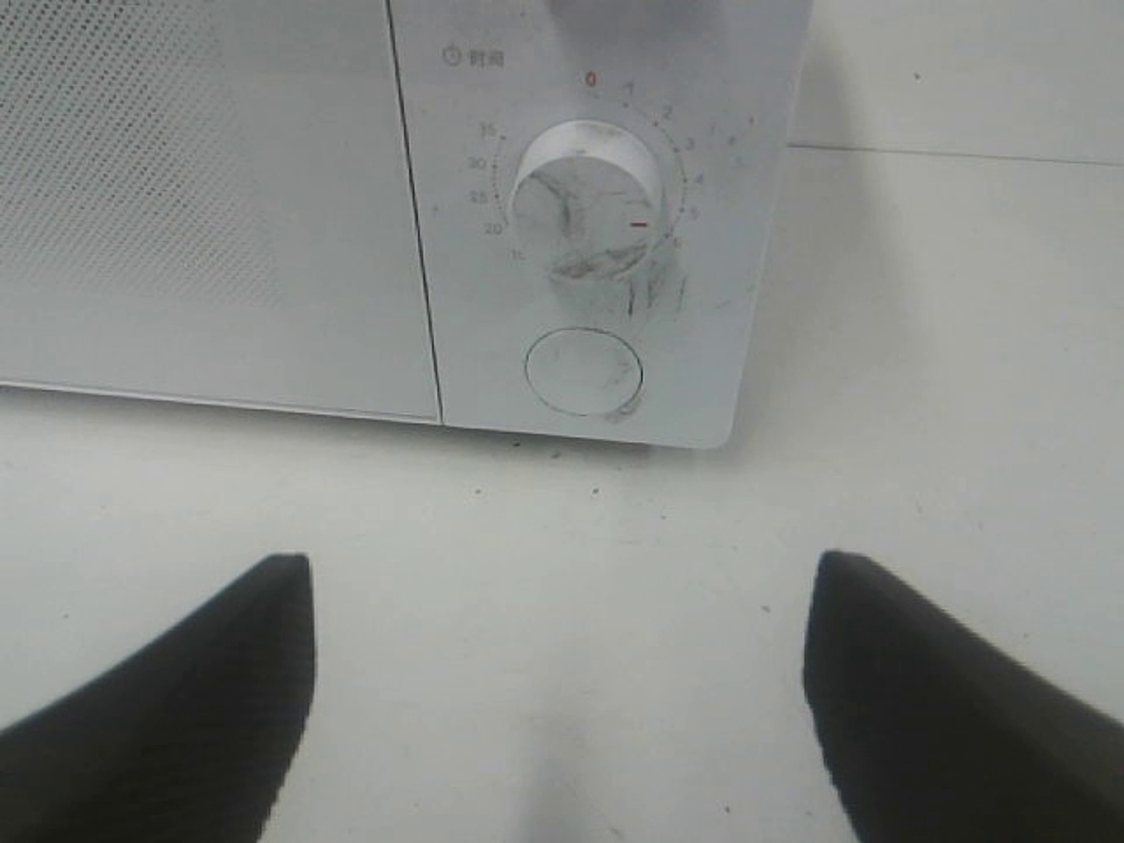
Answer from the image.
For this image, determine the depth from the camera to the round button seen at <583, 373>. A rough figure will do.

~10in

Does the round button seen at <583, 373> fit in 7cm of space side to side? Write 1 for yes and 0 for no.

1

